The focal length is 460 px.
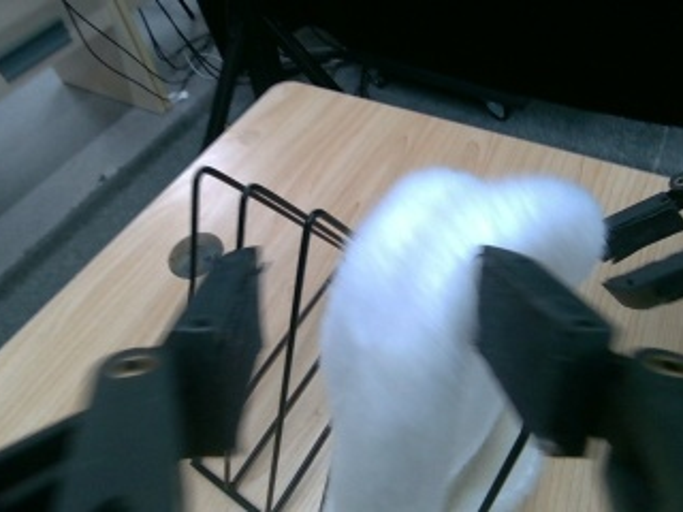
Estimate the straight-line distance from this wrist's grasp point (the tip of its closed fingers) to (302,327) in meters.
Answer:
0.241

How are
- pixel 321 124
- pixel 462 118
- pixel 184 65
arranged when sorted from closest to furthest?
pixel 321 124, pixel 462 118, pixel 184 65

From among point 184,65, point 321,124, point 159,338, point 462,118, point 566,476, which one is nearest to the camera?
point 566,476

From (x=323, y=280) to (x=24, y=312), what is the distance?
1097mm

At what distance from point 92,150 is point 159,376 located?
1650 millimetres

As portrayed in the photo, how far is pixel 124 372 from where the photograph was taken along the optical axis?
6.7 cm

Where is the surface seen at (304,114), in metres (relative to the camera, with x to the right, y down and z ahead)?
(-0.041, -0.154, 0.501)

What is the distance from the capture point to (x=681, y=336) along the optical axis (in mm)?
316

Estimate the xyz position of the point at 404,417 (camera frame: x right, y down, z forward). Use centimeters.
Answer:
(1.3, 3.4, 9.7)

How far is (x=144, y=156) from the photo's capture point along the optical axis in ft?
4.685

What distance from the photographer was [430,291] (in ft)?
0.327

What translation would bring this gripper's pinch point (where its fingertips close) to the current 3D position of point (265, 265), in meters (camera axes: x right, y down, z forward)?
(-0.068, 0.000, 0.270)

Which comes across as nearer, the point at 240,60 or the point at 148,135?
the point at 240,60

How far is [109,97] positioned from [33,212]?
55.0 centimetres

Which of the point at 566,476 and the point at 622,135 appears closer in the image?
the point at 566,476

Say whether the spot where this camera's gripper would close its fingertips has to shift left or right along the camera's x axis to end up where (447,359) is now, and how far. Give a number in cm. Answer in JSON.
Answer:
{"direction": "right", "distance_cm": 1.7}

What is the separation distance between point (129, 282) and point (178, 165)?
1.100 metres

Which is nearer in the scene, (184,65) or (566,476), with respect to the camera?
(566,476)

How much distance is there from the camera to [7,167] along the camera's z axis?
1.465 m

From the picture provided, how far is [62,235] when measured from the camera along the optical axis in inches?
49.74

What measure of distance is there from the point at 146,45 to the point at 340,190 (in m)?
1.312

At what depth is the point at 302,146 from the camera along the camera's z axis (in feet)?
1.537

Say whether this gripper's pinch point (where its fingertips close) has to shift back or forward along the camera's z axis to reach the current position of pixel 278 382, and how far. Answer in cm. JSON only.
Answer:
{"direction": "forward", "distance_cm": 21.0}

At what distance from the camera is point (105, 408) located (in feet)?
0.194

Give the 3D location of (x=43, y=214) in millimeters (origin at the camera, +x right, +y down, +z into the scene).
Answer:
(-879, -123, 1321)

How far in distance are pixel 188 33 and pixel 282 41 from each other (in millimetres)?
768

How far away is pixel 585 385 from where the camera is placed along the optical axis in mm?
72
